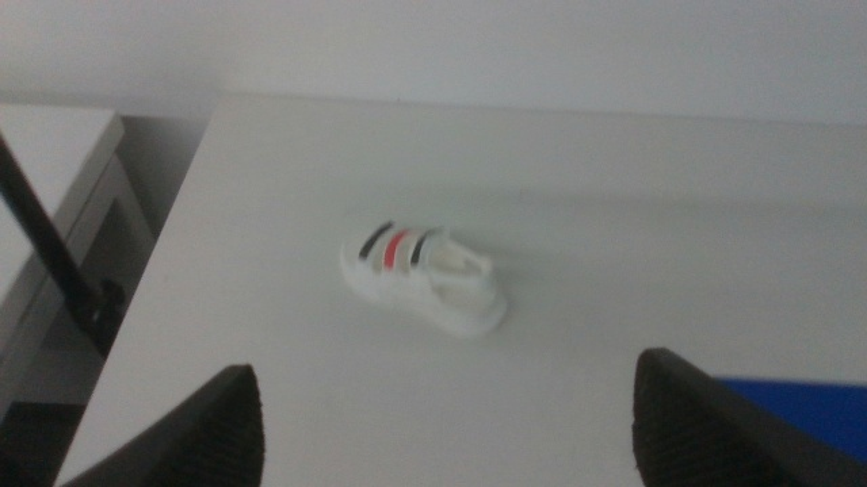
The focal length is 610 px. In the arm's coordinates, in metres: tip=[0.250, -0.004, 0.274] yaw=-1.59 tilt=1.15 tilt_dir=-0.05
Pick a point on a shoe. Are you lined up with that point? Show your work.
Shoe: at (423, 276)
Going straight down, the gripper lands: below the picture
Gap right in the picture ≈ -0.002 m
Gap up in the picture ≈ 0.205 m
Picture right, in the arm's axes = (cos(yaw), sin(yaw)) = (cos(-1.59), sin(-1.59)) = (-0.019, -1.000)
Picture up, in the arm's axes = (-sin(yaw), cos(yaw)) = (1.000, -0.019)
Move = gap right · picture right + gap up · picture up = -0.002 · (-0.019, -1.000) + 0.205 · (1.000, -0.019) = (0.205, -0.002) m
Goal = tip + move = (0.250, -0.004) + (0.205, -0.002) = (0.455, -0.006) m
Distance to move = √(0.205² + (-0.002)²) = 0.205 m
Lined up (within 0.02 m)? 0.205 ≥ 0.02, so no
